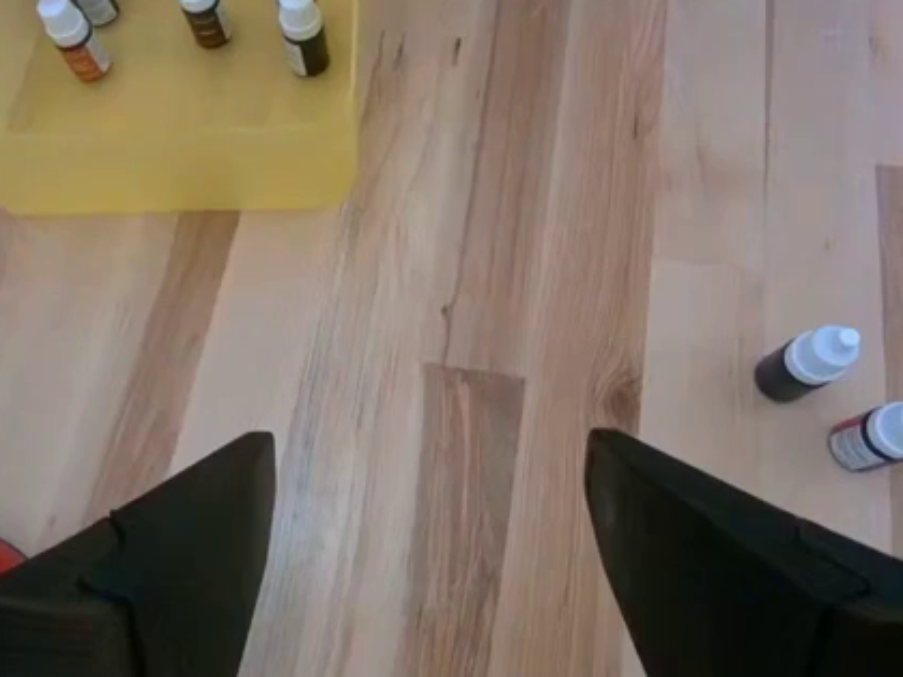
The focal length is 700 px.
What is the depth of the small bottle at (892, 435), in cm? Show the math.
Actual size: about 1.8 cm
Endpoints: (885, 404), (899, 460)
Size in pixels = sqrt((899 - 885)^2 + (460 - 404)^2) = 58 px
Distance from the camera = focal length * actual size / size in pixels = 700 * 1.8 / 58 = 21.7 cm
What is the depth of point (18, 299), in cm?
30.3
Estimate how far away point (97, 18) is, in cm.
34.7
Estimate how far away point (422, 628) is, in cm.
24.3
